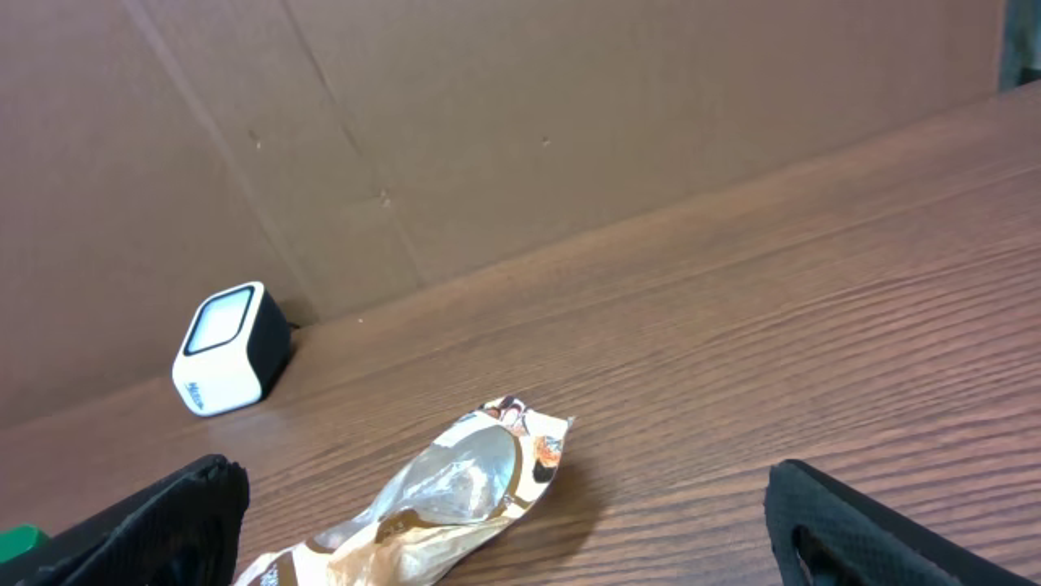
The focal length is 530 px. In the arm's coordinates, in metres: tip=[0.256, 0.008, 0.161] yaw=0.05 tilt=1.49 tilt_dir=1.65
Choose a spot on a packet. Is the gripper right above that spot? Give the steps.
Packet: pixel (475, 479)
Going straight down, the gripper lands: below the image
Offset right in the image: about -0.069 m
Offset up in the image: about 0.126 m
Image right, in the arm's axes = (cos(yaw), sin(yaw)) = (cos(0.05), sin(0.05)) = (0.999, 0.050)
Image up, in the arm's axes = (-sin(yaw), cos(yaw)) = (-0.050, 0.999)
Move = offset right * image right + offset up * image up = -0.069 * (0.999, 0.050) + 0.126 * (-0.050, 0.999) = (-0.075, 0.122) m
New position = tip + move = (0.256, 0.008) + (-0.075, 0.122) = (0.181, 0.130) m
Distance to move = sqrt((-0.075)^2 + 0.122^2) = 0.143 m
Lined up (within 0.02 m)? 0.143 >= 0.02, so no
